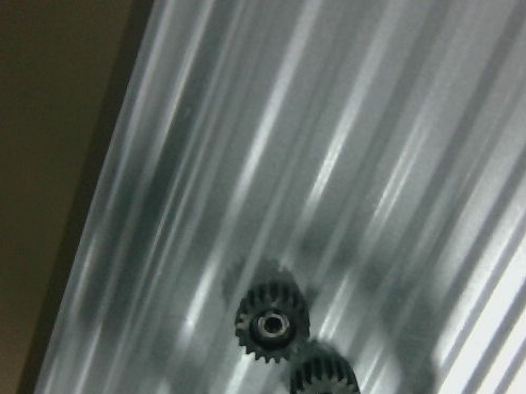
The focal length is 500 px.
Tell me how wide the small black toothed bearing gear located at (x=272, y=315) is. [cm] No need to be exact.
That'd be about 2 cm.
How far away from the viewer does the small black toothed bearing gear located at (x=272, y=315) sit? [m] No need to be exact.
It's roughly 0.14 m from the lens.
